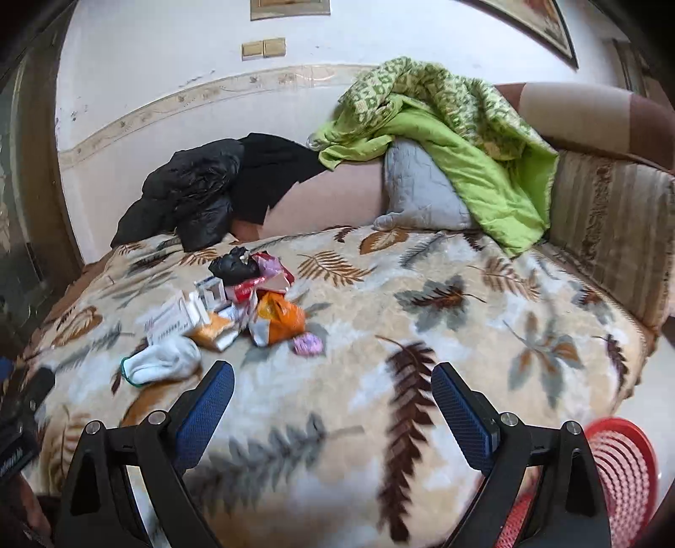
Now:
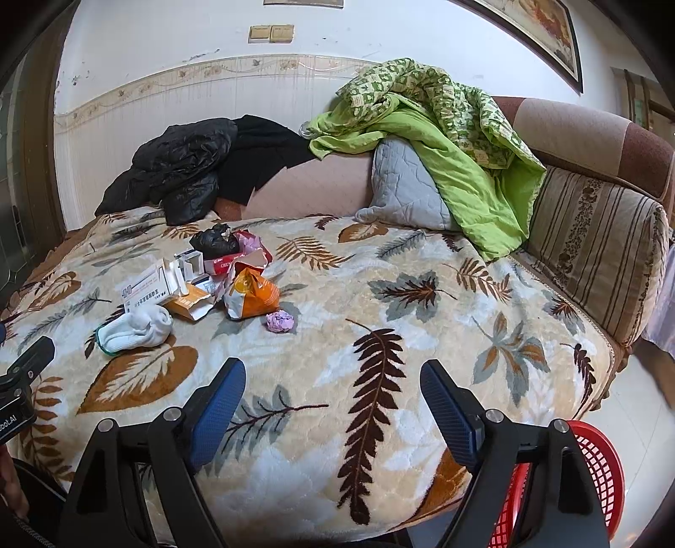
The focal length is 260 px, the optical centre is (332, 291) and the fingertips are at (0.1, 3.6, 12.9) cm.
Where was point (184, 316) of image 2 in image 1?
[209, 346]
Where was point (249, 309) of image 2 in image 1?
[275, 335]
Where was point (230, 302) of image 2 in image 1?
[255, 329]
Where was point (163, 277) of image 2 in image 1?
[184, 309]
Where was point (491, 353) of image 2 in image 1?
[524, 356]
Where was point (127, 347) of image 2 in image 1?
[154, 379]
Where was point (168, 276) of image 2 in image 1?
[189, 307]
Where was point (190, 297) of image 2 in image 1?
[213, 327]
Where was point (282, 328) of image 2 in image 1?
[311, 351]
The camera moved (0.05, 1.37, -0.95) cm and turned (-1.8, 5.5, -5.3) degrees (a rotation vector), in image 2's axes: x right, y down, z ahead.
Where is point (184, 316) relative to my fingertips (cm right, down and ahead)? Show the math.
Same point in image 1: (209, 346)
Lens distortion: too large to triangulate
Depth ~ 30.2 cm
Right of the camera ~ -19.7 cm
Down from the camera ~ 3.3 cm
From the fingertips = (right, down, depth) - fingertips = (-19.7, 3.3, 30.2) - (0.1, 3.6, 12.9) = (-19.8, -0.3, 17.3) cm
Between the fingers? no
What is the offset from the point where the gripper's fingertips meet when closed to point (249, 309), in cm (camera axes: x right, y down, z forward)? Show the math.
Same point in image 1: (275, 335)
Lens distortion: small
With the camera's turn undone = (275, 335) rotated by (1.8, -5.5, 5.3) degrees = (245, 321)
Disparity in y = 321 - 309 = 12 px
Pixels from centre = 321 - 291 = 30 px
Depth = (focal length * move down - pixels from centre * move ahead) / disparity = (260 * 1.37 - 30 * (-0.95)) / 12 = (356.2 - (-28.5)) / 12 = 384.7 / 12 = 32.1 cm
Right of the camera ~ -10.7 cm
Down from the camera ~ 2.4 cm
From the fingertips = (right, down, depth) - fingertips = (-10.7, 2.4, 32.1) - (0.1, 3.6, 12.9) = (-10.8, -1.2, 19.2) cm
Between the fingers? no
